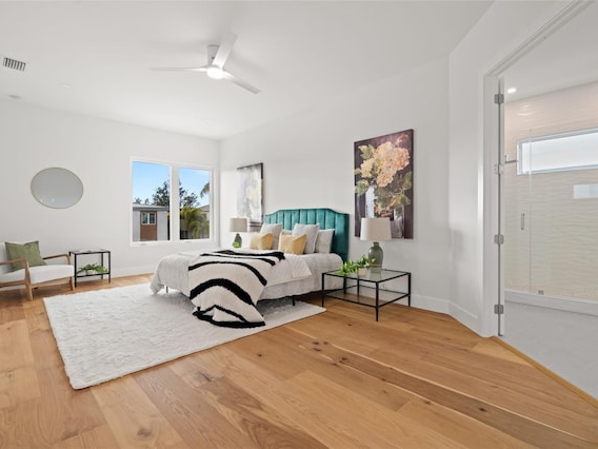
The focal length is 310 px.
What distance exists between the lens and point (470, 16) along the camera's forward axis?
2821mm

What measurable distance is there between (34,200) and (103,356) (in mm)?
4170

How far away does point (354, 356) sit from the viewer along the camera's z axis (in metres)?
2.47

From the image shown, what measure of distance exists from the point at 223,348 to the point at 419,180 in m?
2.89

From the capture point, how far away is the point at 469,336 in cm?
285

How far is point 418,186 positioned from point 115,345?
3.57 m

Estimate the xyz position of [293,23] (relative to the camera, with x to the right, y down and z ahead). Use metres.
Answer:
(-0.05, -1.90, 2.96)

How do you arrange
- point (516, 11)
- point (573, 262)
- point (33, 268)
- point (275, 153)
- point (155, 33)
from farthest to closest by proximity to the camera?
1. point (275, 153)
2. point (33, 268)
3. point (573, 262)
4. point (155, 33)
5. point (516, 11)

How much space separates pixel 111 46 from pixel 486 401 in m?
4.56

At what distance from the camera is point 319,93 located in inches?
183

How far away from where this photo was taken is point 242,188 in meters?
6.70

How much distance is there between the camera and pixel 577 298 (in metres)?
3.66

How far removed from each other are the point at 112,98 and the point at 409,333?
5255 mm

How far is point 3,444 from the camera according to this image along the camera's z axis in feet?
5.09

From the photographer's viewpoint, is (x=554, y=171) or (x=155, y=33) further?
(x=554, y=171)

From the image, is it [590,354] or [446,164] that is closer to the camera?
[590,354]

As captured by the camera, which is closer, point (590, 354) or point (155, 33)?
point (590, 354)

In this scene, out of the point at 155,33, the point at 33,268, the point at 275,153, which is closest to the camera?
the point at 155,33

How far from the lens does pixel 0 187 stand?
4970mm

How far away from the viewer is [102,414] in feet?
5.80

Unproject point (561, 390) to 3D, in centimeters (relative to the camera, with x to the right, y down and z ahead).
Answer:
(167, 105, 193)

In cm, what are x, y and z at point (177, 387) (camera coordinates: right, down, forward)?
(-78, 105, 205)

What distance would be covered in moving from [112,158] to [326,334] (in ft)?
17.6
